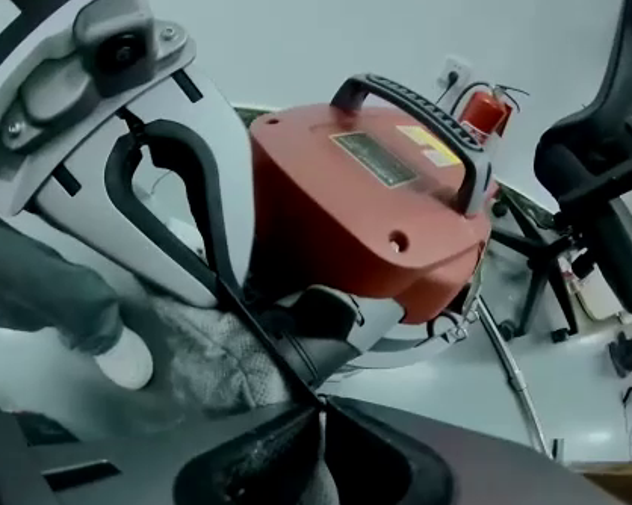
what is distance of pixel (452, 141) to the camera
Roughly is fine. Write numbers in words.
Thirteen centimetres.

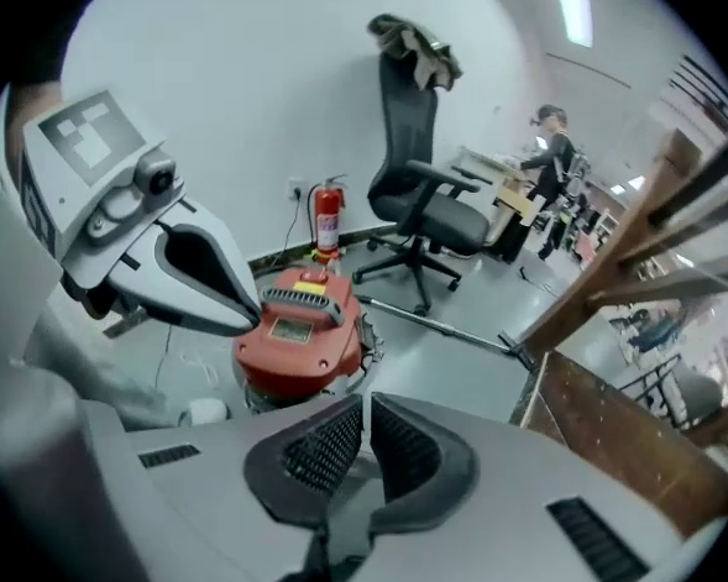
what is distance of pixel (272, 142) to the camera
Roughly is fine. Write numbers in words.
Sixty-four centimetres.

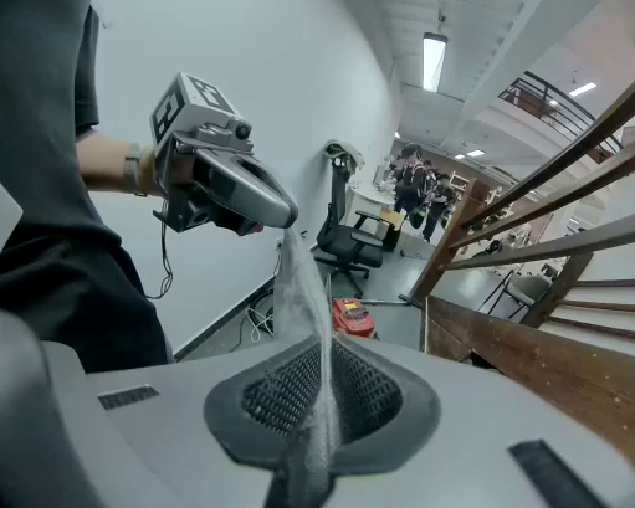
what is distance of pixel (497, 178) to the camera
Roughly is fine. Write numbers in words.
Three hundred ninety-two centimetres.

